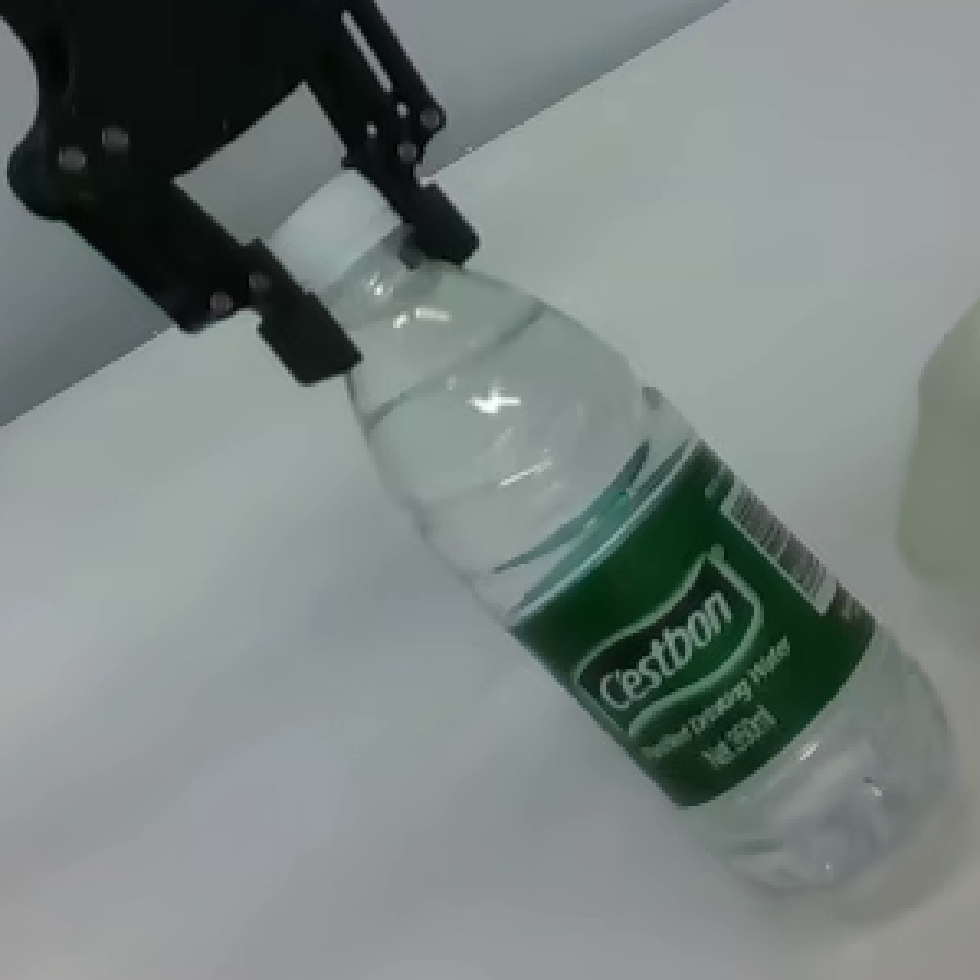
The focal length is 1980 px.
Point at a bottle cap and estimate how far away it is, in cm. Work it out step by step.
Pixel: (342, 221)
Edges: (287, 266), (377, 195)
Span in the image = √((377 − 287)² + (266 − 195)²) = 115 px
True span ≈ 2.3 cm
Distance = focal length × true span ÷ span in the image = 1980 × 2.3 ÷ 115 = 39.6 cm
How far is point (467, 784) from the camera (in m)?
0.516
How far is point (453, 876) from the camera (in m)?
0.489
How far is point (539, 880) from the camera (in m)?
0.476
